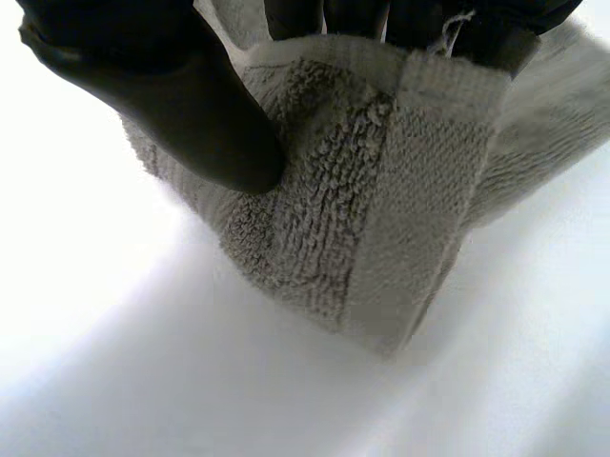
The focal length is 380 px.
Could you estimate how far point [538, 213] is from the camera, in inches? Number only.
11.8
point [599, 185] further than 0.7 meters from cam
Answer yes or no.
No
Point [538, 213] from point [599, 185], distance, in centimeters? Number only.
6.6
